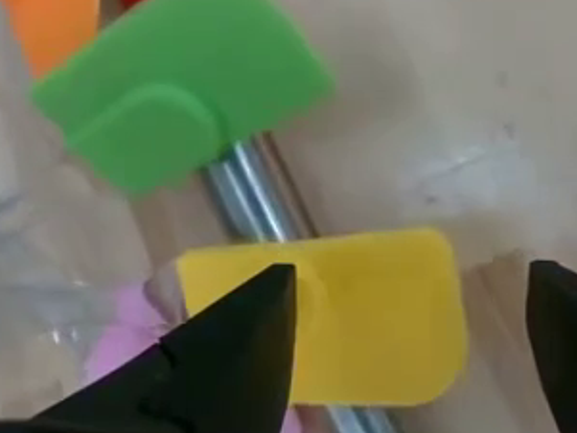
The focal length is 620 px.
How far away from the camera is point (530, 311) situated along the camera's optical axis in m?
0.103

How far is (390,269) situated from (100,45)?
67 mm

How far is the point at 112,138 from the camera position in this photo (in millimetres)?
125

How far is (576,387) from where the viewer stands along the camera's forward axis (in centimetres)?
8.3

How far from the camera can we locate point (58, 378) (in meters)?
0.186

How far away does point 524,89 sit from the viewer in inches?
4.84

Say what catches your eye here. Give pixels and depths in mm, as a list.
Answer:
- green spatula blade (181, 79): 115 mm
- flat yellow spatula blade (326, 315): 121 mm

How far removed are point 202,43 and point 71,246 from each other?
0.092 meters

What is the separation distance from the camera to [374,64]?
0.137 meters

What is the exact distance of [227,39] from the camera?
0.357ft

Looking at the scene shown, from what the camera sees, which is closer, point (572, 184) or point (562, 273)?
point (562, 273)

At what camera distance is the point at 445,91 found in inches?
5.14

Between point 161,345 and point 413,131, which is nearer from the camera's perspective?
point 161,345

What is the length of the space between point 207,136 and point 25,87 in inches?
3.69

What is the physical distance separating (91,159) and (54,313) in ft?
0.239

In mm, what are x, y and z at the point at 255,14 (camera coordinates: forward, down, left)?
(105, -34, 5)

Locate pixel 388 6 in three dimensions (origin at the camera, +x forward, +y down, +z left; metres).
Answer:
(0.135, -0.047, -0.022)

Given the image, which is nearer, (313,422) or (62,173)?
(313,422)
